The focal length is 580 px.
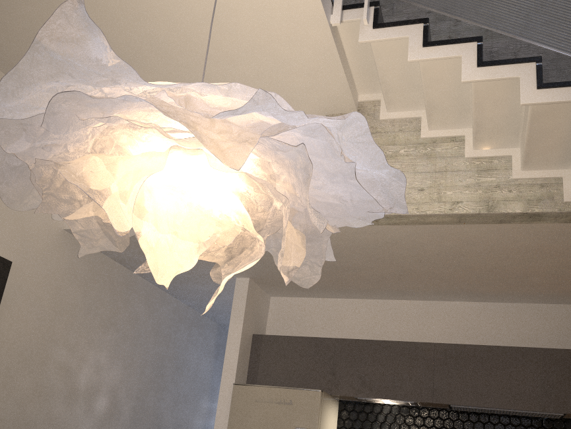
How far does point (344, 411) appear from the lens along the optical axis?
5.45 m

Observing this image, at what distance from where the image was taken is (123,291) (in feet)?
18.8

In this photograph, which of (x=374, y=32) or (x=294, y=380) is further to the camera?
(x=294, y=380)

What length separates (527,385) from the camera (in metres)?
4.77

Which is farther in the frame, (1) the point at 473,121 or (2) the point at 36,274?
(2) the point at 36,274

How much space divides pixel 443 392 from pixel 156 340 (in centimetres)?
309

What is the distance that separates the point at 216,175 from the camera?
60.4 inches

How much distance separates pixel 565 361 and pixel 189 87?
14.6 ft

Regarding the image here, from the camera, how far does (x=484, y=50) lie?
13.9 feet

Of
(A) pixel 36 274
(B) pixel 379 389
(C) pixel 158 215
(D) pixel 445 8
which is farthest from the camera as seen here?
(B) pixel 379 389

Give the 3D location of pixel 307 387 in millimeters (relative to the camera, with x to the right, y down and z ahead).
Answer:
(201, 1591, 5310)

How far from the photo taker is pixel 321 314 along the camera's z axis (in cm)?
593

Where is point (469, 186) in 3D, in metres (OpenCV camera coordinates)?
(1.20, -0.18, 3.83)

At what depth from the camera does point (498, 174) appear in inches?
150

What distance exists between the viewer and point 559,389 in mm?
4688

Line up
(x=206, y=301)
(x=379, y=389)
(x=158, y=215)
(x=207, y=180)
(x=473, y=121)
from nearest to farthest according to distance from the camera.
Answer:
1. (x=158, y=215)
2. (x=207, y=180)
3. (x=473, y=121)
4. (x=379, y=389)
5. (x=206, y=301)

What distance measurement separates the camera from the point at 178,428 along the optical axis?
6.69m

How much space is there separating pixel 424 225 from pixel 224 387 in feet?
8.10

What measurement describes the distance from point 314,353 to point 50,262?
8.07 ft

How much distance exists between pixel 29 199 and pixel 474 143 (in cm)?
294

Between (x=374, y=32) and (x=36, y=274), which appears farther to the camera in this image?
(x=36, y=274)

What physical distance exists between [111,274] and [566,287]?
408 centimetres

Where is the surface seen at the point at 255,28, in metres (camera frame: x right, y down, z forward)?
(-0.18, -1.13, 3.65)
